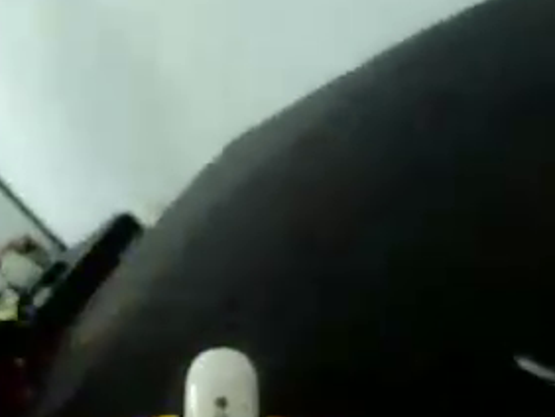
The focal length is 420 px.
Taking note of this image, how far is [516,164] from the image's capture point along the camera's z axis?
0.157 meters

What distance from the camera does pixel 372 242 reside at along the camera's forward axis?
0.641 ft

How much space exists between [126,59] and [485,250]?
2.516 feet

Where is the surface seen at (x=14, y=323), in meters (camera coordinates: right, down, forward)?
(-0.159, 0.070, 0.211)

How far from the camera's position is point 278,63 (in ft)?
1.932

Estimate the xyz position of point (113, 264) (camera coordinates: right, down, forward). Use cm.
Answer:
(-51.1, 17.4, 122.1)

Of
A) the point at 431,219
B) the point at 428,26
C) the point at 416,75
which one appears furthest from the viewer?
the point at 428,26

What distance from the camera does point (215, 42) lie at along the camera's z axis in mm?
609

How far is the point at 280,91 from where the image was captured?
0.628 meters

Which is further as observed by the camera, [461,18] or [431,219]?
[461,18]

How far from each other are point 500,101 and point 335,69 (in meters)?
0.372

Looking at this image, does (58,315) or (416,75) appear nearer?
(416,75)

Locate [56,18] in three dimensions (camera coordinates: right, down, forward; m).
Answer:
(-0.453, -0.414, 0.727)

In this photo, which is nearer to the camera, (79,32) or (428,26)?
(428,26)

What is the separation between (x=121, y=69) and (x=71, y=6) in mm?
171

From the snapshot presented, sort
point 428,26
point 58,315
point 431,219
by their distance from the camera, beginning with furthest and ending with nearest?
point 58,315, point 428,26, point 431,219

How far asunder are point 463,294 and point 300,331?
77 mm

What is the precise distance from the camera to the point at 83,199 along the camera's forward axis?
1436 mm

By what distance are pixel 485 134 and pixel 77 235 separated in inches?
77.80

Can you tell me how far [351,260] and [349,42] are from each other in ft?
1.291

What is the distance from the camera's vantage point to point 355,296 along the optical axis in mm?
173

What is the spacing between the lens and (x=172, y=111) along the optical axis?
79.5cm

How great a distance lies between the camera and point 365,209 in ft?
0.744
